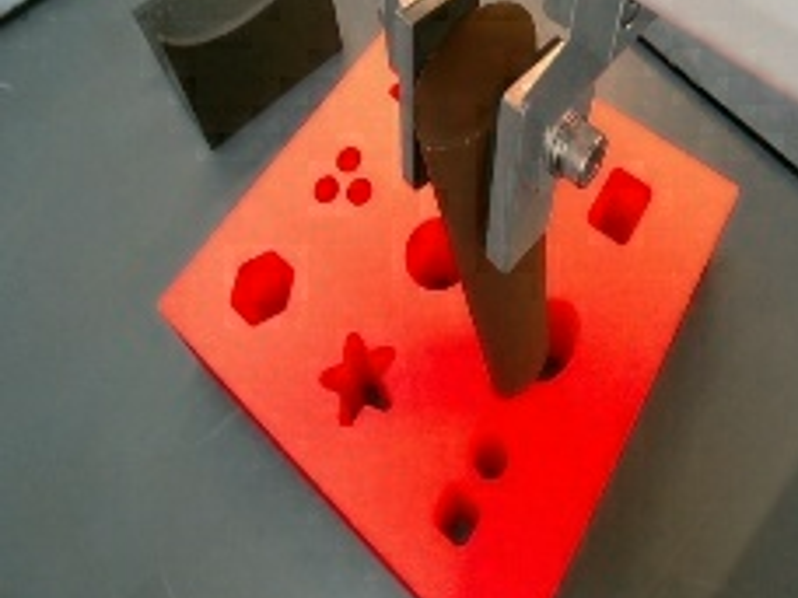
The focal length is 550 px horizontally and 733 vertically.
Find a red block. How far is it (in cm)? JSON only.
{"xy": [299, 379], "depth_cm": 27.2}
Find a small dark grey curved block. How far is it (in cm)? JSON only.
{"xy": [229, 29], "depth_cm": 36.6}
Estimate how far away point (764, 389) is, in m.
0.303
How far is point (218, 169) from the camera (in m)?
0.396
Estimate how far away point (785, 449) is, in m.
0.290
